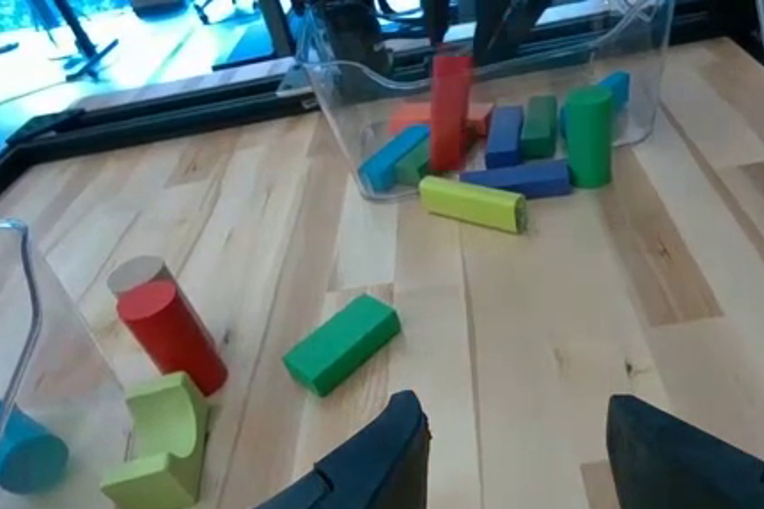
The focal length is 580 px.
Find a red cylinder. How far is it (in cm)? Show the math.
Position in the image: (169, 328)
Edge pixels: (137, 288), (214, 390)
Span in the image = √((214 - 137)² + (390 - 288)²) = 128 px
Real span ≈ 6.6 cm
Depth = focal length × real span / span in the image = 580 × 6.6 / 128 = 29.9 cm
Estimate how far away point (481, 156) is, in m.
0.434
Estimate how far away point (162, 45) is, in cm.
370.0
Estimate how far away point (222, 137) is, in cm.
56.9
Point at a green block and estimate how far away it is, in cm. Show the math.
Position in the image: (339, 343)
Edge pixels: (298, 380), (389, 304)
Span in the image = √((389 - 298)² + (380 - 304)²) = 119 px
Real span ≈ 6.4 cm
Depth = focal length × real span / span in the image = 580 × 6.4 / 119 = 31.2 cm
